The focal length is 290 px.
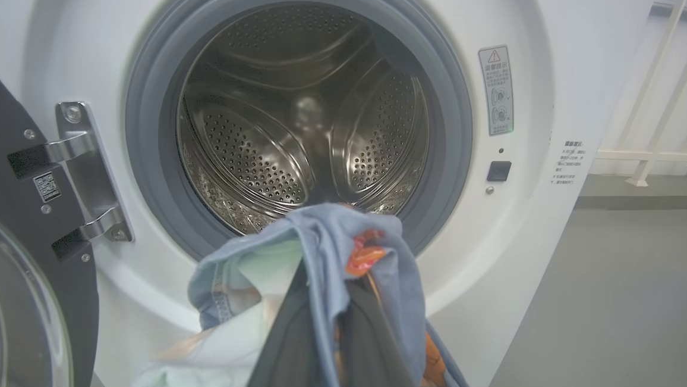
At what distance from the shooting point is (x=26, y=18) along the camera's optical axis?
19.0cm

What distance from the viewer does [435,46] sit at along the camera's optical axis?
247 millimetres

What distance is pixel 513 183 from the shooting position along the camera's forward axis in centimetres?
31.6

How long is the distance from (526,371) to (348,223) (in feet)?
2.33

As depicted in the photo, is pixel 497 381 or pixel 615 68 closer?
pixel 615 68

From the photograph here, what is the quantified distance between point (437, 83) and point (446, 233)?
0.556 feet

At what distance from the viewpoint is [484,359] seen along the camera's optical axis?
430 millimetres

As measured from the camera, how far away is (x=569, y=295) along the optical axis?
2.551 ft

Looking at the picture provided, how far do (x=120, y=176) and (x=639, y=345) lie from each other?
1024mm

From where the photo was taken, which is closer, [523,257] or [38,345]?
[38,345]

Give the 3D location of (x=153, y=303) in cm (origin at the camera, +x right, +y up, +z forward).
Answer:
(-21.6, -12.5, 32.4)

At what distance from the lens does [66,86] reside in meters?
0.23

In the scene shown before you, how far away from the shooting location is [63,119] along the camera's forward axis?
0.23 meters

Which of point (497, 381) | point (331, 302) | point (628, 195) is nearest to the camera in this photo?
point (331, 302)

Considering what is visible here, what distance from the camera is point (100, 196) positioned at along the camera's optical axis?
26.8cm

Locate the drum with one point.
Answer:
(303, 135)

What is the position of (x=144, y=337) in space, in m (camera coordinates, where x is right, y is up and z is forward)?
(-0.238, -0.173, 0.340)

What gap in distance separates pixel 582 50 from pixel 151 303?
0.49 m
